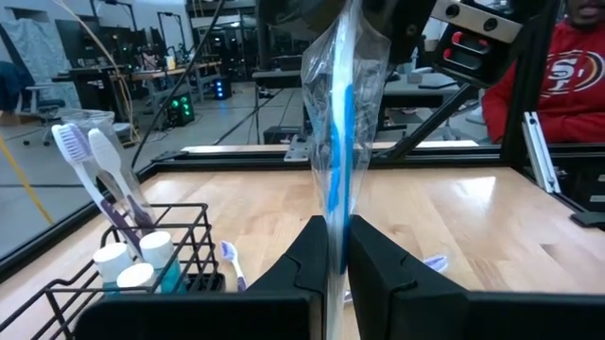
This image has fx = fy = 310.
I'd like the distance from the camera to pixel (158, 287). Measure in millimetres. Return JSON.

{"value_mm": 208}

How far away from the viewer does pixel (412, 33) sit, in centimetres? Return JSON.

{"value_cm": 14.0}

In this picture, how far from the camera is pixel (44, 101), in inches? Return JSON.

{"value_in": 145.4}

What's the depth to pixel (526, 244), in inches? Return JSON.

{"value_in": 14.4}

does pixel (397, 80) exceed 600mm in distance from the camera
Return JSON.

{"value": true}

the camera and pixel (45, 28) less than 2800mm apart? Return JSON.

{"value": false}

